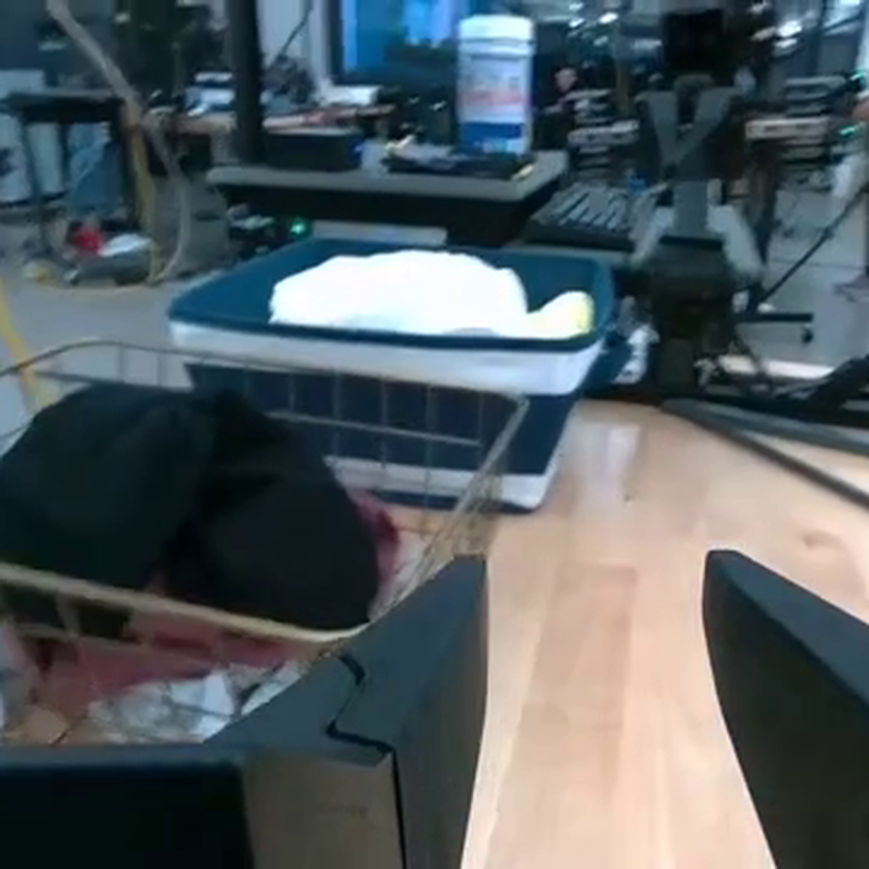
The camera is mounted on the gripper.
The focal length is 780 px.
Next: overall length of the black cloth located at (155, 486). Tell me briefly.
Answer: About 5.9 in.
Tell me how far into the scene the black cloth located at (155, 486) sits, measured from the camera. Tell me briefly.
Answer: 12.1 in or so.
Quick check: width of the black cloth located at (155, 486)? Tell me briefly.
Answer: 3.2 in, roughly.
